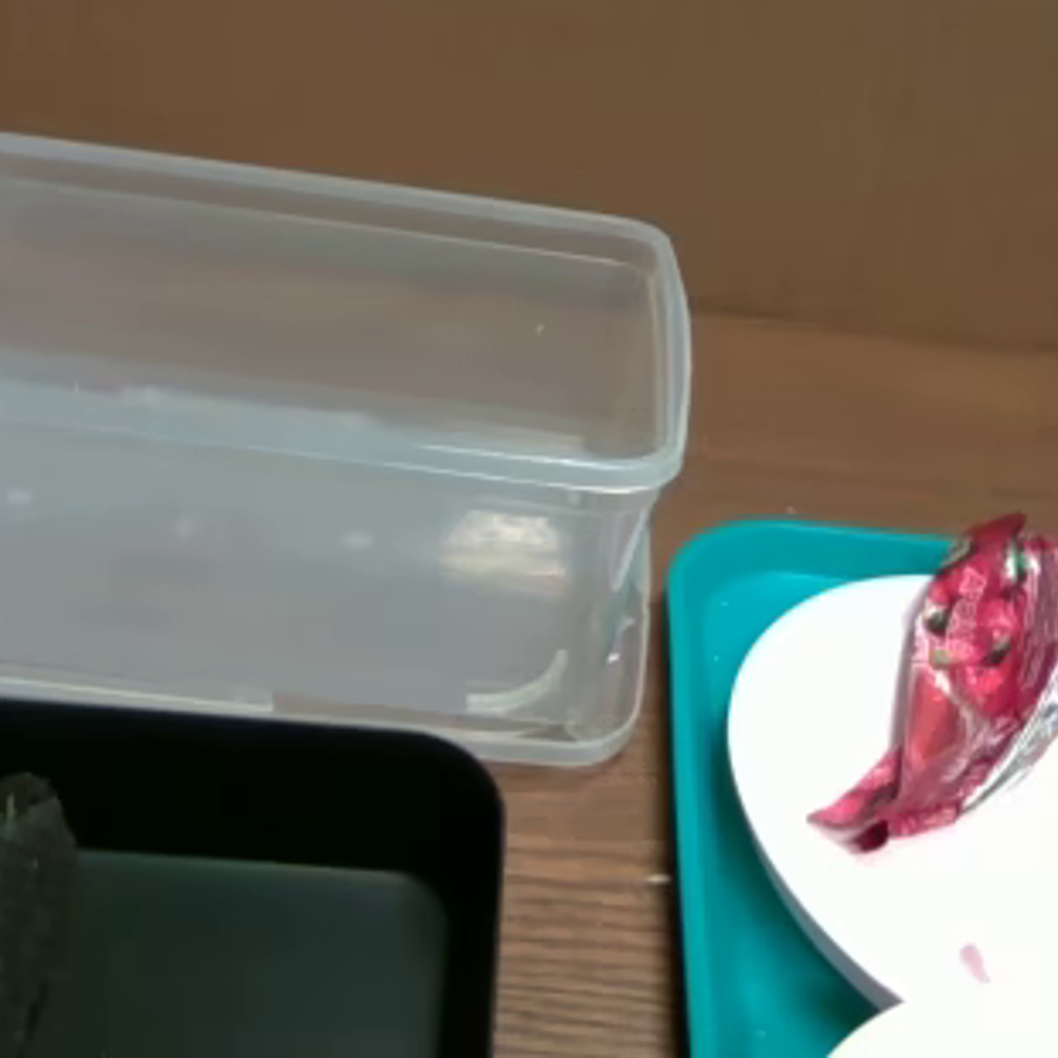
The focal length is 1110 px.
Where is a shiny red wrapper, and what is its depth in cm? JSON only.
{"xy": [998, 668], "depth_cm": 33.7}
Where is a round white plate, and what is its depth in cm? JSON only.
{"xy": [1005, 886], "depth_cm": 29.6}
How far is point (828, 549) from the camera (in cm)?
41.3
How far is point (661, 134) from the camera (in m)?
0.572
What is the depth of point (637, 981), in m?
0.265
